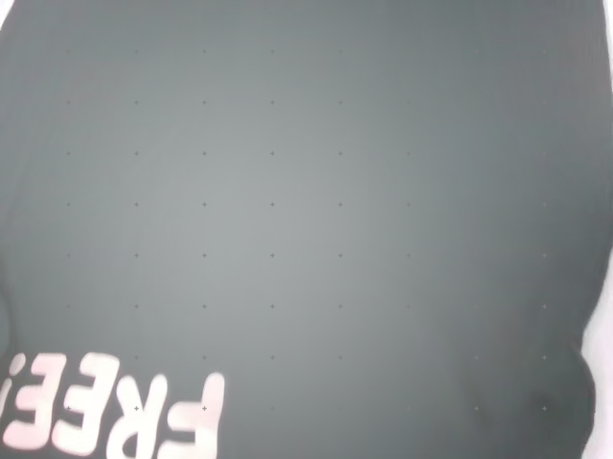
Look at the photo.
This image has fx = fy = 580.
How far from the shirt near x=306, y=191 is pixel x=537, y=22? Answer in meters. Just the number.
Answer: 0.155
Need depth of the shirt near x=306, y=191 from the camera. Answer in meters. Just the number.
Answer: 0.334
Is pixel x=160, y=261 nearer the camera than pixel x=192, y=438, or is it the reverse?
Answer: pixel x=192, y=438
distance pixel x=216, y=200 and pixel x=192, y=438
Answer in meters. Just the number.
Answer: 0.141
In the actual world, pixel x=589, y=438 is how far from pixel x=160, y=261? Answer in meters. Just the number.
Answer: 0.249
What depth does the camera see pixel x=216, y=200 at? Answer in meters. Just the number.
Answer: 0.362
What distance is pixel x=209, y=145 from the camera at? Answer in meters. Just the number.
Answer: 0.387
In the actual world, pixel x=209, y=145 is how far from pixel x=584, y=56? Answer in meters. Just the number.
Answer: 0.228
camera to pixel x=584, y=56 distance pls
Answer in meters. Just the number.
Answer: 0.294
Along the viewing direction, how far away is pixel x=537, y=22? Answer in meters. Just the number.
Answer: 0.316
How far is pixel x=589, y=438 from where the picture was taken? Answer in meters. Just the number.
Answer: 0.219
